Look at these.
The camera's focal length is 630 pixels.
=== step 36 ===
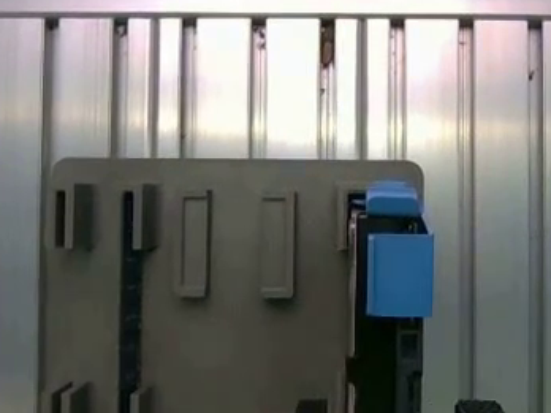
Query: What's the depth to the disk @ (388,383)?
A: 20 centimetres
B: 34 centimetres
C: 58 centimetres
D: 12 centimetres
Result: A
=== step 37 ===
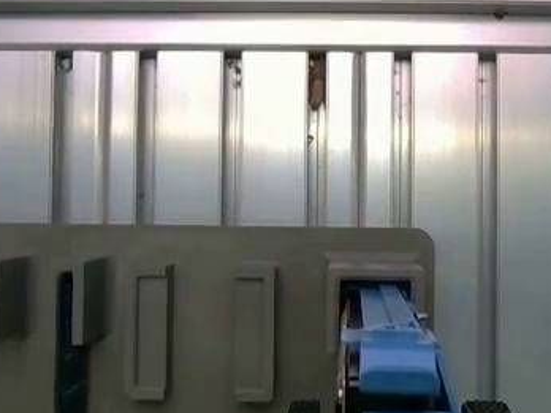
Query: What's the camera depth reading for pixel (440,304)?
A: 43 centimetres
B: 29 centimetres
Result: B
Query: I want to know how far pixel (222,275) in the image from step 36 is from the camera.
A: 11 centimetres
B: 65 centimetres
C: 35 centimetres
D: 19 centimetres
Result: C
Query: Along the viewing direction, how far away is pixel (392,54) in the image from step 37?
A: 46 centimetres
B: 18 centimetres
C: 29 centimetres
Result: C
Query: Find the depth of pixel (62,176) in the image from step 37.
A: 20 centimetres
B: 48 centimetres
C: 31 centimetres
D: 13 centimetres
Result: C
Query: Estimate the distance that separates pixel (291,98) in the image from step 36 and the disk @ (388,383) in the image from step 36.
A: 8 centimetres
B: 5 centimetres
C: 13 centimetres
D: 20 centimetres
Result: D
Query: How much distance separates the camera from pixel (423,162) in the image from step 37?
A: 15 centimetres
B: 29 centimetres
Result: B
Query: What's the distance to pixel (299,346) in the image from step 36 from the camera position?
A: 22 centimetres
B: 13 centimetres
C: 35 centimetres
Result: C
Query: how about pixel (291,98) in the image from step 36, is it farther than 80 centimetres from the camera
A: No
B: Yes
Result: A
